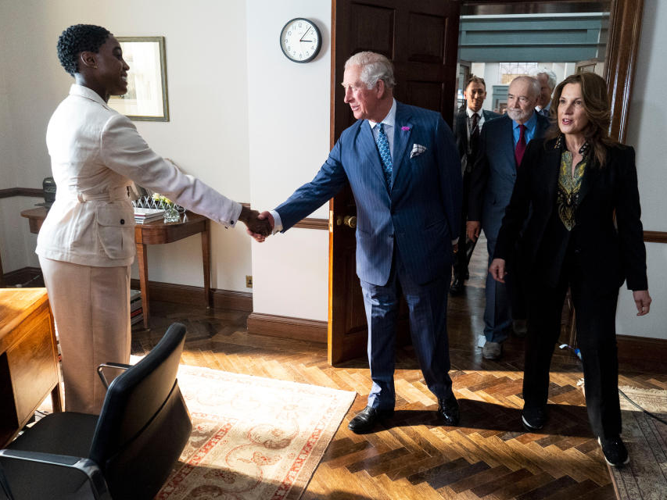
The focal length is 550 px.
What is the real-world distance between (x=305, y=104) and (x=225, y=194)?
114 cm

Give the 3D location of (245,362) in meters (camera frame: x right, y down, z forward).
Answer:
(-0.57, 0.72, 3.53)

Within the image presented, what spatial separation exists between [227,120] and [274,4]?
1.00 meters

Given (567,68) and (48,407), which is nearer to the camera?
(48,407)

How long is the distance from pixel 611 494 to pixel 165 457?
1.84m

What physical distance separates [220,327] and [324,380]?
1.15 m

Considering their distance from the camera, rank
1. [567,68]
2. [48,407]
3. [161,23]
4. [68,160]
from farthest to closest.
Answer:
[567,68]
[161,23]
[48,407]
[68,160]

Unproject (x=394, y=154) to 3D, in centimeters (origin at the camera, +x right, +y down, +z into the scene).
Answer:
(28, -44, 249)

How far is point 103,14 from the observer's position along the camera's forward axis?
14.1 feet

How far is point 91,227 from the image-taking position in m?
2.07

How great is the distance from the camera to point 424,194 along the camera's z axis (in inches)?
99.3

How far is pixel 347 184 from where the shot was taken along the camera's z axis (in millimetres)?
3103

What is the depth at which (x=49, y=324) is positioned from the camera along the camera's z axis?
222 cm

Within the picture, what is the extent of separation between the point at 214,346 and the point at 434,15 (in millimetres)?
2562

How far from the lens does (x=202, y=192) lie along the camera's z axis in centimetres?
229

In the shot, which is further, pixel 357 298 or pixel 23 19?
pixel 23 19

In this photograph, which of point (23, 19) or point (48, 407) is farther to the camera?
point (23, 19)

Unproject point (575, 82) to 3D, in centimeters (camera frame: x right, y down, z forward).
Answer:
(99, -68, 222)

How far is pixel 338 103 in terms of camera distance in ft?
9.89

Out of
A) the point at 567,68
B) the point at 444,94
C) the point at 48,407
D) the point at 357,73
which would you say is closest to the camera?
the point at 357,73

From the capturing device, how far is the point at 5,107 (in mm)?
4707

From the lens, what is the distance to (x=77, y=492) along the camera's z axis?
1.54 m

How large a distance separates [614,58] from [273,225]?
2.26m
